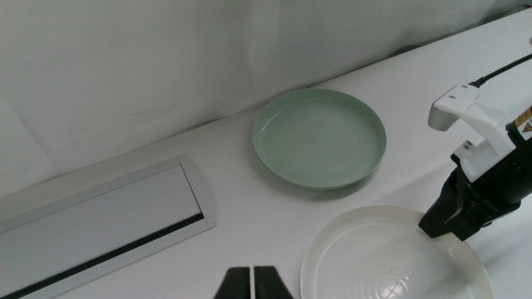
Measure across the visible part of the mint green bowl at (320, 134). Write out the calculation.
True size ≈ 18.8 cm
Edges: (253, 139), (386, 139)
Size in pixels = 386 − 253 = 133 px
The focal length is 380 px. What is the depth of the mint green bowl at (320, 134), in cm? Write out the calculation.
Depth = focal length × true size ÷ size in pixels = 380 × 18.8 ÷ 133 = 53.7 cm
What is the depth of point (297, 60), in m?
0.56
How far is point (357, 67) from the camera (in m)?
0.65
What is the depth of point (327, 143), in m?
0.55
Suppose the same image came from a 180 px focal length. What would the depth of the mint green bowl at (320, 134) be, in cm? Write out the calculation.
Depth = focal length × true size ÷ size in pixels = 180 × 18.8 ÷ 133 = 25.4 cm
